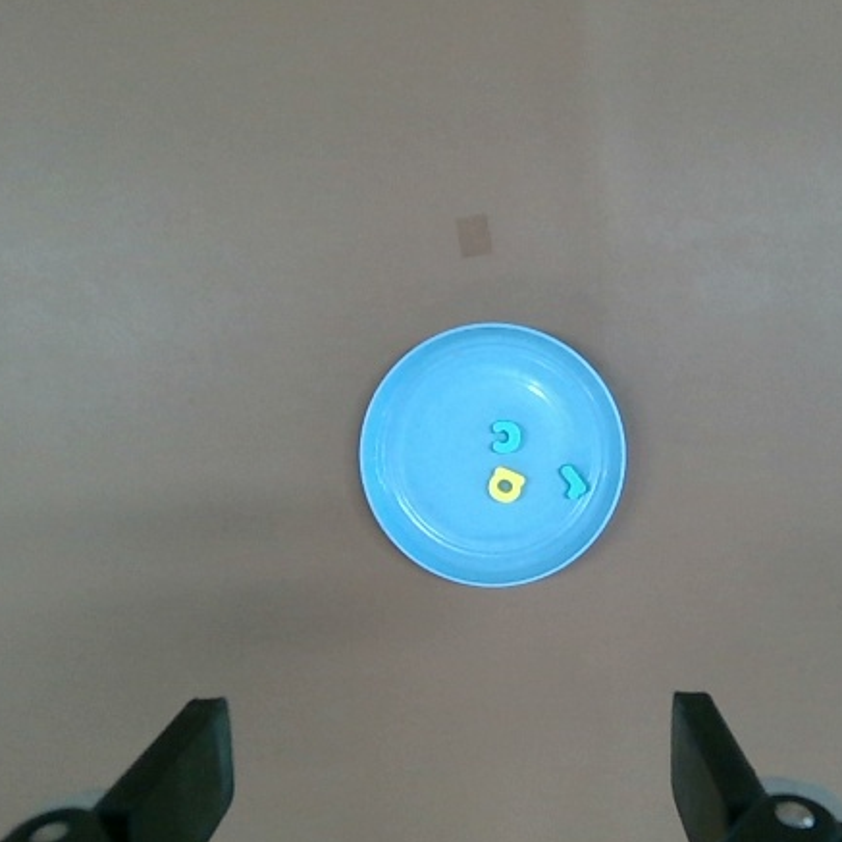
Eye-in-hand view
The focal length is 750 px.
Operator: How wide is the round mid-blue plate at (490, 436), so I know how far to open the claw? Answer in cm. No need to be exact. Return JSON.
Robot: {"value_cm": 20}
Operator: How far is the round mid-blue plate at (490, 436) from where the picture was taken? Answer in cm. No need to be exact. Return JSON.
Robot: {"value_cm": 57}
